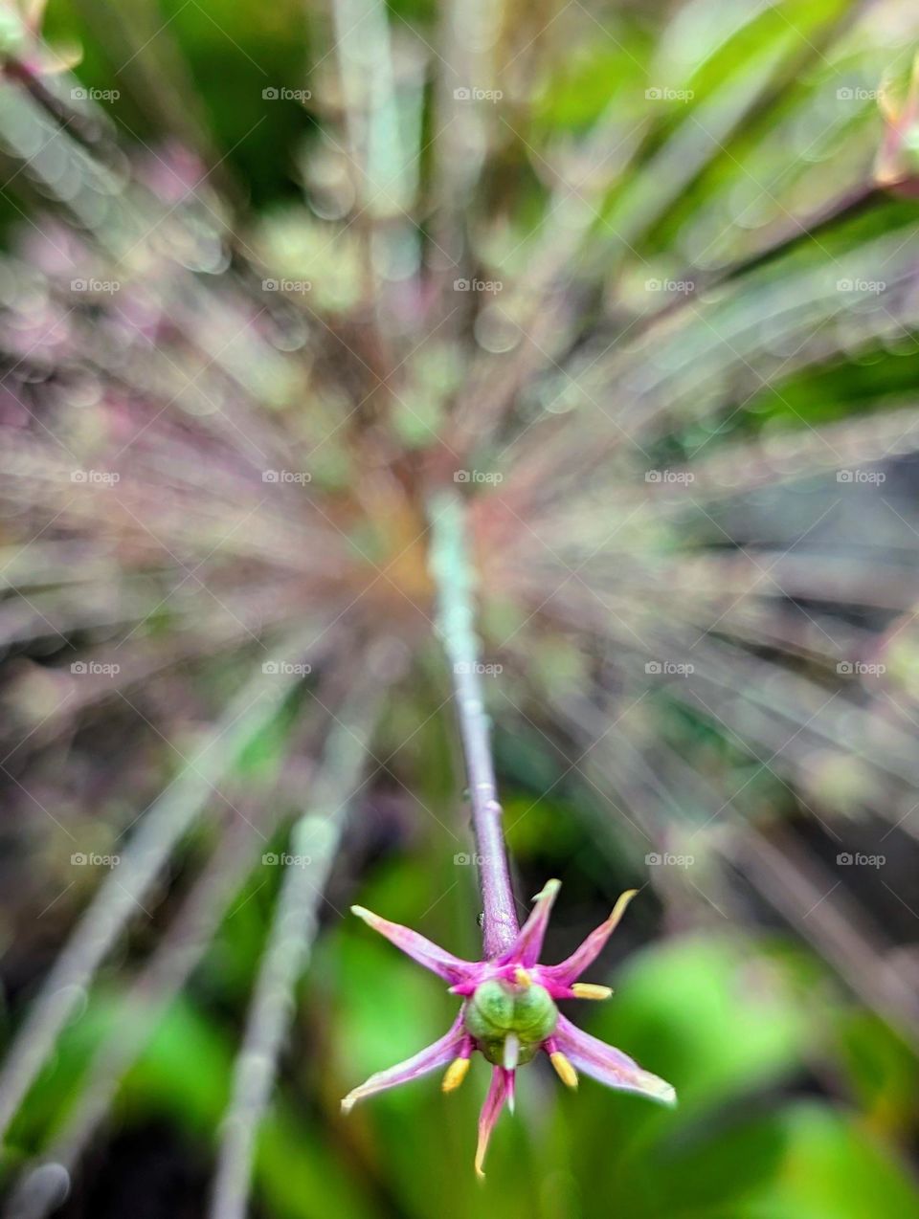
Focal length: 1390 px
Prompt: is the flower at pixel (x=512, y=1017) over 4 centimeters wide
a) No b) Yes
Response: a

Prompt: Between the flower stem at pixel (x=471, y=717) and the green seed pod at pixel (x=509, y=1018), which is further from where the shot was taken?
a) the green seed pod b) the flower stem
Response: b

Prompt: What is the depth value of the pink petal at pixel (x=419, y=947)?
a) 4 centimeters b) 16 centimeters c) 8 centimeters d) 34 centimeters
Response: c

